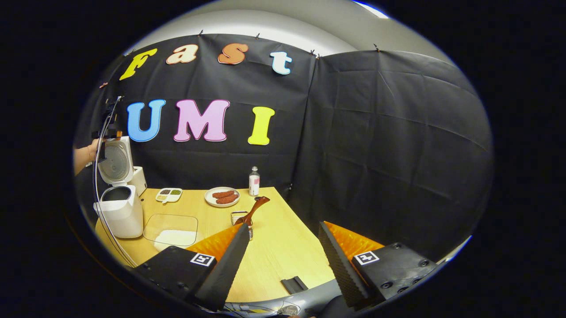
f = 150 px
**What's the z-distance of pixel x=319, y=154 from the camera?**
40.6 in

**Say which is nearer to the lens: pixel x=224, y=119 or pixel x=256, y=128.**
pixel x=224, y=119

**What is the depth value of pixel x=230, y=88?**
30.7 in

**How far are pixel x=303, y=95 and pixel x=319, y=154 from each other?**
22.9 in

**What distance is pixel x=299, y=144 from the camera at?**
46.7 in

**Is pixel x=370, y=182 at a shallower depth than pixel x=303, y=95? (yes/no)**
yes

